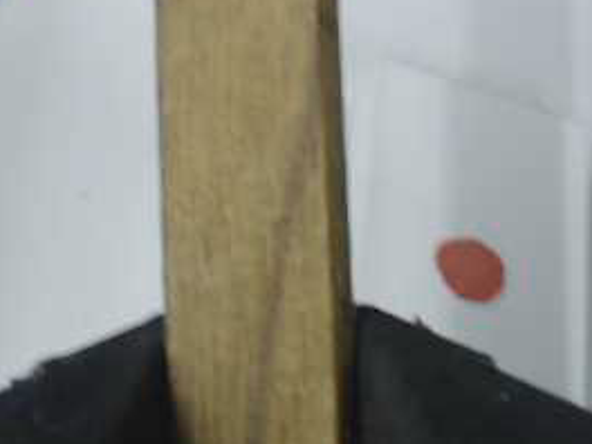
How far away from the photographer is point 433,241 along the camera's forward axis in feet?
1.041

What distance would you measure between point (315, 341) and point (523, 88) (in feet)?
0.814

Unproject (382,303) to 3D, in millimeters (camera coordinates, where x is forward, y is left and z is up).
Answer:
(306, -18, -17)

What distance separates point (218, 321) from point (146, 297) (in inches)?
6.99

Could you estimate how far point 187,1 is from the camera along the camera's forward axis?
0.136 metres

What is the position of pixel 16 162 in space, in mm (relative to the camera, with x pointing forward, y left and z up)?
(311, 60, 13)

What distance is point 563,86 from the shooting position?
0.375 meters

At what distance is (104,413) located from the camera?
108 mm

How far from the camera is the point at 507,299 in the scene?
31.8 centimetres

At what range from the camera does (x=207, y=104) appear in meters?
0.135

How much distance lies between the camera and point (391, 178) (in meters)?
0.321

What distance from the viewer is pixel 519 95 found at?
0.367 meters

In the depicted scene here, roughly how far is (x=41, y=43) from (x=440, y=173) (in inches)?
3.68

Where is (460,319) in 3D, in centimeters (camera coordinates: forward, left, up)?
(31.1, -3.5, -2.1)

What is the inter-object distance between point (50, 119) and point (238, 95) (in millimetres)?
190

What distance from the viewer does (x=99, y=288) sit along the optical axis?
306 mm

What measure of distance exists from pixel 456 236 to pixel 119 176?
75 millimetres

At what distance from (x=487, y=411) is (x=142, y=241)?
213mm
